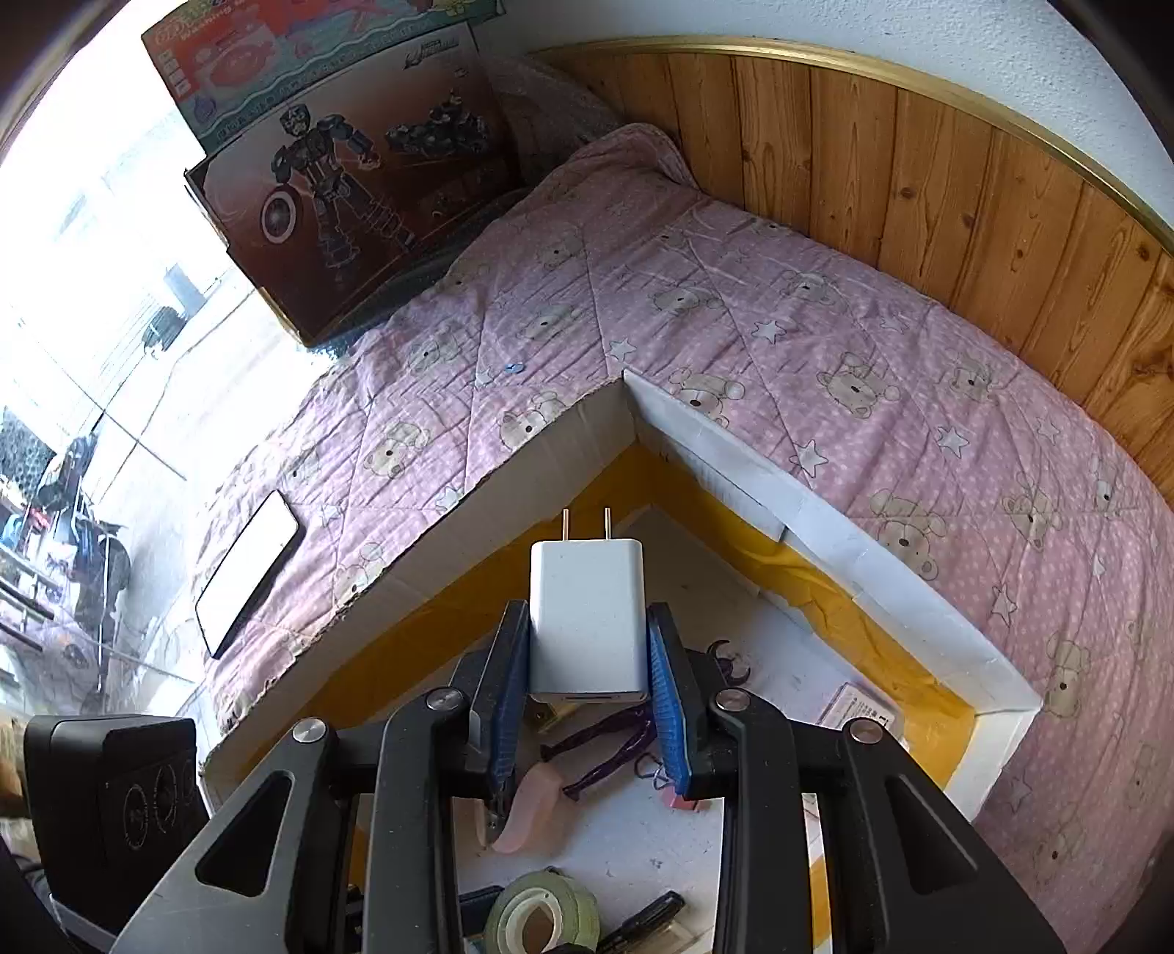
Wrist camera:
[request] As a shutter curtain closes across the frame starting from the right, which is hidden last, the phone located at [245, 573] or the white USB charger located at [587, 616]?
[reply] the phone
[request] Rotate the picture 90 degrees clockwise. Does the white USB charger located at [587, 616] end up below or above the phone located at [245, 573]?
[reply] below
